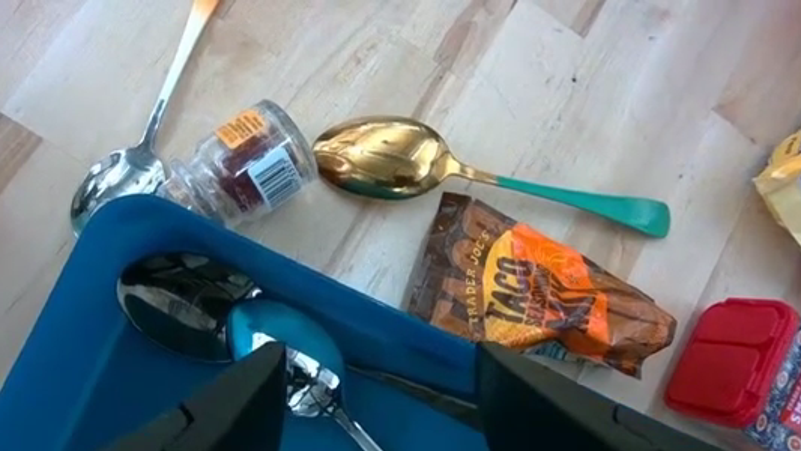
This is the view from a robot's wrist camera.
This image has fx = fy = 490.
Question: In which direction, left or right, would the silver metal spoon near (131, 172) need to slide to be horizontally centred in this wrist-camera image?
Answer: right

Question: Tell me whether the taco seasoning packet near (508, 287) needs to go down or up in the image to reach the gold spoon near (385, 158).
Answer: up

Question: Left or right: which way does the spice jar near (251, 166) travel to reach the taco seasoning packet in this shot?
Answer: right

